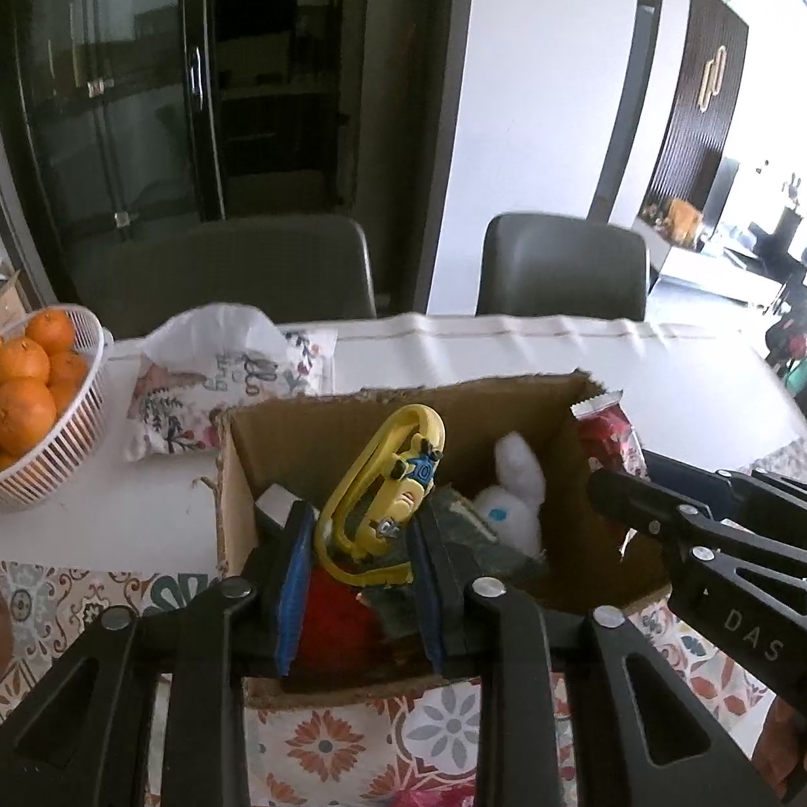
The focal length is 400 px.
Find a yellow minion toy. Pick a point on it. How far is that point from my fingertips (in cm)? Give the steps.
Where the fingertips would meet: at (359, 515), depth: about 13.1 cm
Yellow minion toy: at (388, 490), depth: about 10.6 cm
Ahead = object depth - fingertip depth = 10.6 - 13.1 = -2.5 cm
Right of the fingertips: about 0.8 cm
Down from the fingertips: about -1.4 cm
Straight-line distance = sqrt(ahead^2 + right^2 + down^2) = sqrt((-2.5)^2 + 0.8^2 + (-1.4)^2) = 3.0 cm
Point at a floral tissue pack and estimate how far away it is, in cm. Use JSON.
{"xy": [227, 378], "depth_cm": 33.8}
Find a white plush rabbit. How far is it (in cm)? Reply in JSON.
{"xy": [513, 496], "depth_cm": 24.9}
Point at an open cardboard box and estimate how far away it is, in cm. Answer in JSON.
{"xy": [247, 464], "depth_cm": 23.7}
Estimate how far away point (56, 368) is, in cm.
34.2
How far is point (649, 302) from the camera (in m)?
1.98
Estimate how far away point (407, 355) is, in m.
0.46
